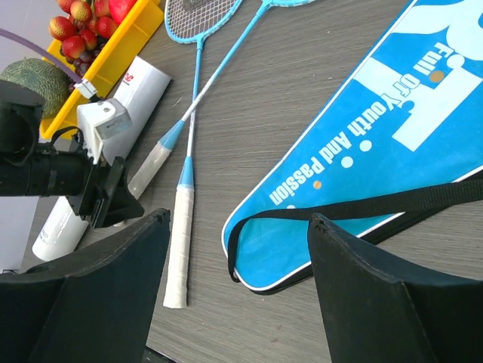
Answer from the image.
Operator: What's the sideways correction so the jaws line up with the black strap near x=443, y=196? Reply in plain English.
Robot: It comes to 6.8 inches to the right.
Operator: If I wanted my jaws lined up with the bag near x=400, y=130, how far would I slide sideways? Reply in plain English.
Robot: About 6.0 inches to the right, I think.
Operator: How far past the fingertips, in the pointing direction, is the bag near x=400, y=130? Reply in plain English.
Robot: 5.3 inches in the pointing direction.
